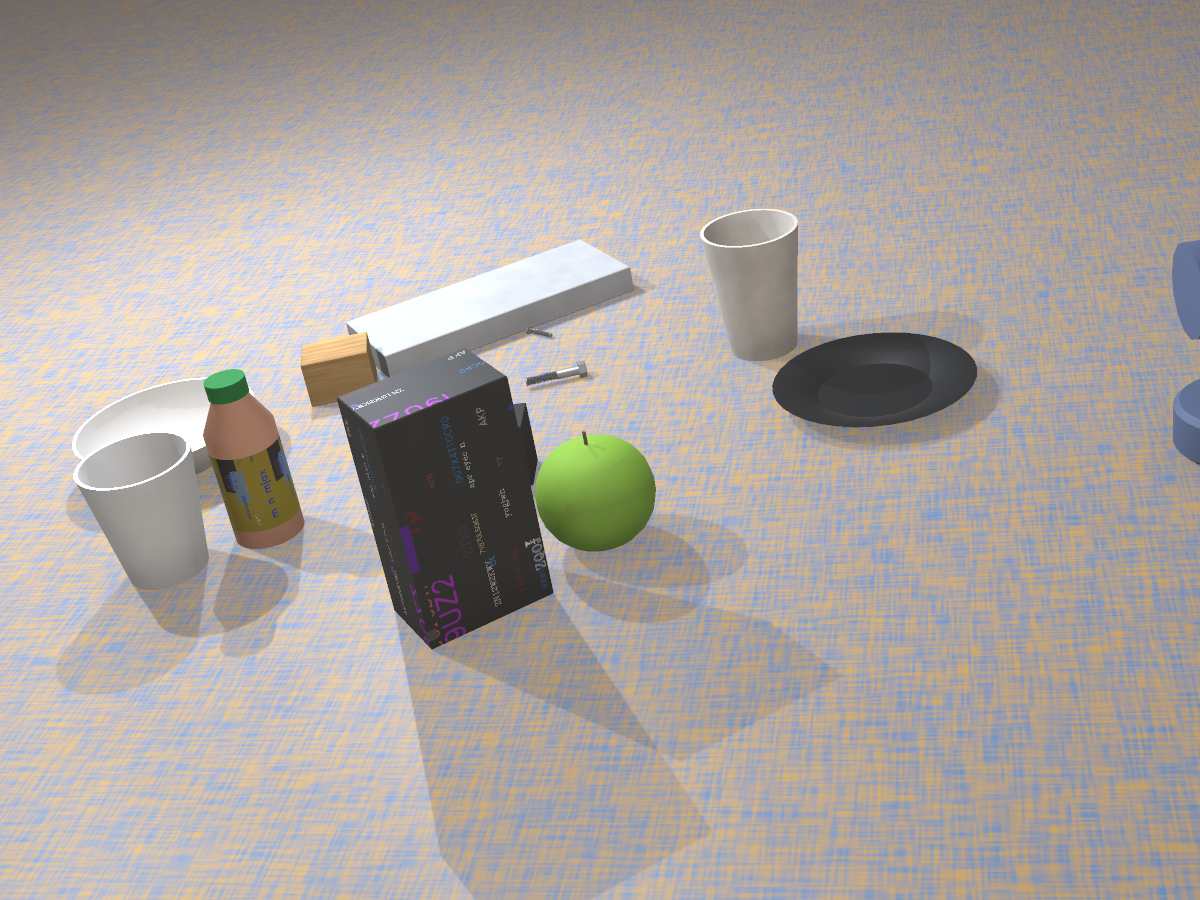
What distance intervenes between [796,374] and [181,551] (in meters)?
0.489

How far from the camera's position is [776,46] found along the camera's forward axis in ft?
7.053

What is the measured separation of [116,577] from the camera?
4.018 feet

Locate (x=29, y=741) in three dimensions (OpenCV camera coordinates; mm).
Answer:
(-366, 187, 1059)

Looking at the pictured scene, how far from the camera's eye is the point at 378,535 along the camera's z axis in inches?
42.61

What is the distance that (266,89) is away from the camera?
2.387 m

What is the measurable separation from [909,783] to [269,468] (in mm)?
540

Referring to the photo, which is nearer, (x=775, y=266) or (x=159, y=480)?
(x=159, y=480)

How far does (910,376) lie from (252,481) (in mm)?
508

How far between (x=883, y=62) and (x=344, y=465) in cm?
100.9

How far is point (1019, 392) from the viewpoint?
1243 mm

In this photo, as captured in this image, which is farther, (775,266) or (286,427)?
(286,427)

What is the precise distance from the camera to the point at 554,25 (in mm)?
2435

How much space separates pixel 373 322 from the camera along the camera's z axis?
4.936 feet

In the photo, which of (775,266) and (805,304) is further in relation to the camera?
(805,304)

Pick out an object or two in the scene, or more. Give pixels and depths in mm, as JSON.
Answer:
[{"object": "box", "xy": [448, 495], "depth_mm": 1039}, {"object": "block", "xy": [337, 367], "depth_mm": 1411}]

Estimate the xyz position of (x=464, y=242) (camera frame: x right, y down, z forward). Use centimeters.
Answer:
(-14.1, -21.5, 171.3)

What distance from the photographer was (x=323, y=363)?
140.8 centimetres
